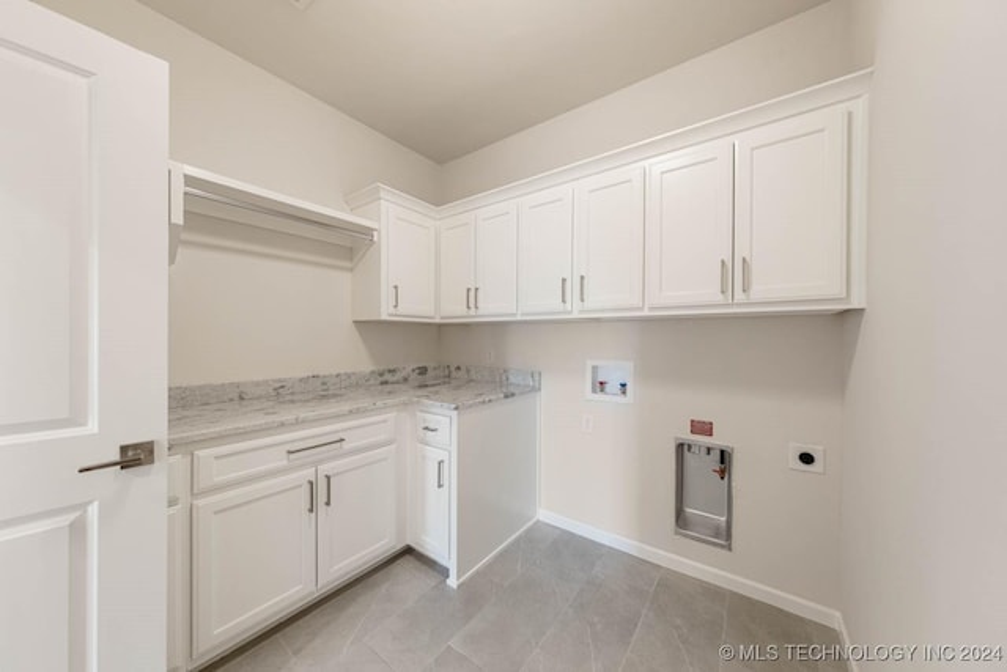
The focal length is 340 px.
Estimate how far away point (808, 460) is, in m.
1.61
